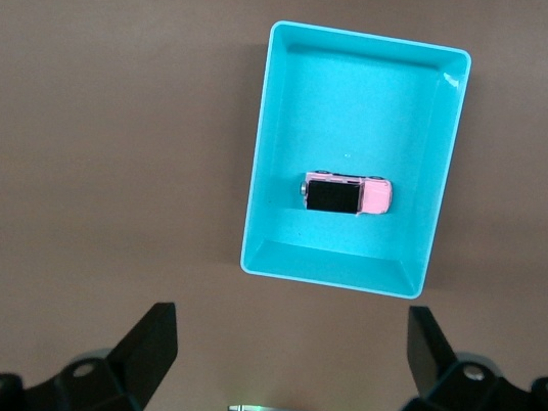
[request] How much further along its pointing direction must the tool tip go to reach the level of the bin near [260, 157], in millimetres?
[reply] 351 millimetres
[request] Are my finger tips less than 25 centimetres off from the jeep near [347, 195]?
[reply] no
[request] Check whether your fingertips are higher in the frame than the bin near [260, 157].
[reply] no
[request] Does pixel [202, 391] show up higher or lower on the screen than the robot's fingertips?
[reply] lower
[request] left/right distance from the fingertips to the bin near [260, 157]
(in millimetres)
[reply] left by 64 millimetres
